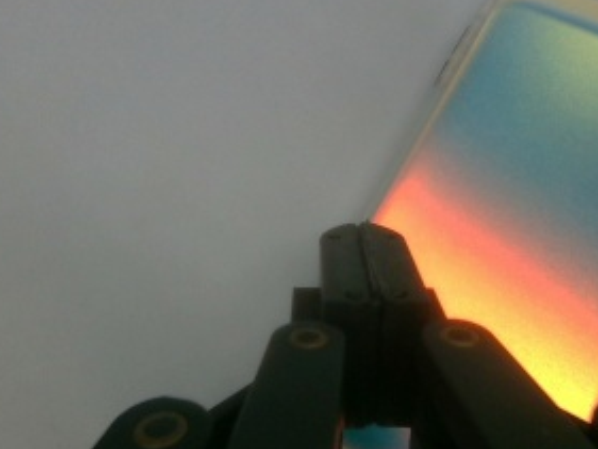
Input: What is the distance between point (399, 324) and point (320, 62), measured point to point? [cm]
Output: 9.0
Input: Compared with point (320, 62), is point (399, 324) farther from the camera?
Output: No
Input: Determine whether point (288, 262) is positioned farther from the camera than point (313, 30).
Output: No
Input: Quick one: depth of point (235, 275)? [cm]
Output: 11.8
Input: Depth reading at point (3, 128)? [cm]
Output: 13.7
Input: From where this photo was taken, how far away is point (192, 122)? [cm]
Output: 13.3
